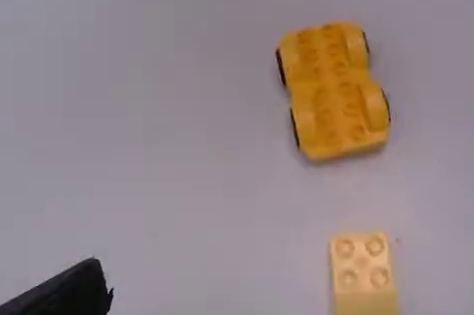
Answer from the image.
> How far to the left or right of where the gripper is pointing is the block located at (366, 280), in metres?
right 0.037m
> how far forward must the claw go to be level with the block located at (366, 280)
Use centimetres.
8.3cm
